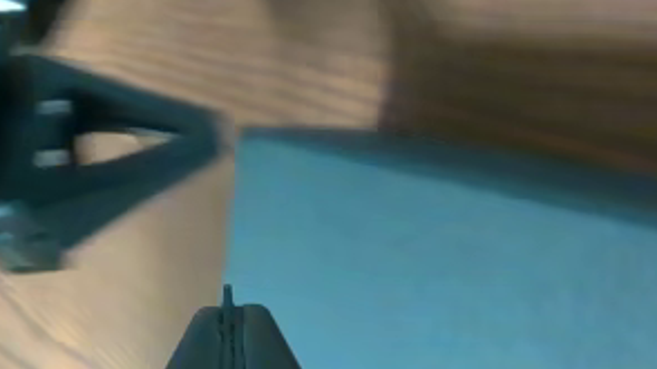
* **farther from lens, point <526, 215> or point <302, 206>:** point <302, 206>
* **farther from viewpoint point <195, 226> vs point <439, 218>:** point <195, 226>
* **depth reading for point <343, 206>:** 25.1 cm
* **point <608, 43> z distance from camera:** 27.1 cm
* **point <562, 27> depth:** 28.3 cm
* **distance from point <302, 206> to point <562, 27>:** 12.0 cm
